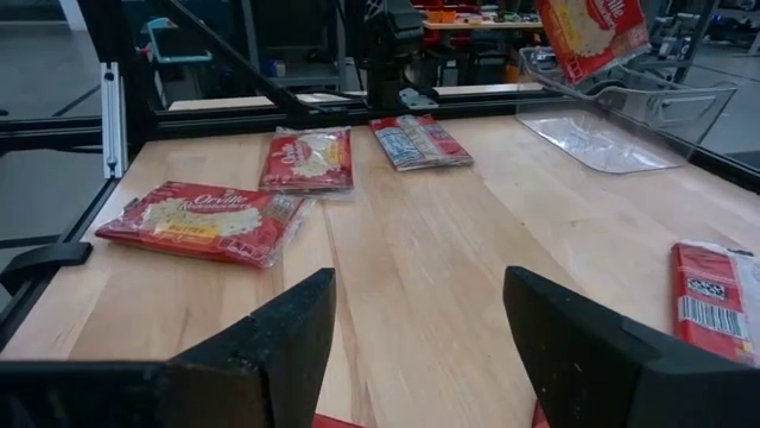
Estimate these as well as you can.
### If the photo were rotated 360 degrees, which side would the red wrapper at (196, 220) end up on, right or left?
left

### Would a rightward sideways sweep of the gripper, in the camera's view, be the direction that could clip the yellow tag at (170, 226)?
no

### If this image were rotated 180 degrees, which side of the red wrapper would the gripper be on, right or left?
left

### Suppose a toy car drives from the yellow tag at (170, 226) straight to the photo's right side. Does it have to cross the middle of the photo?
yes

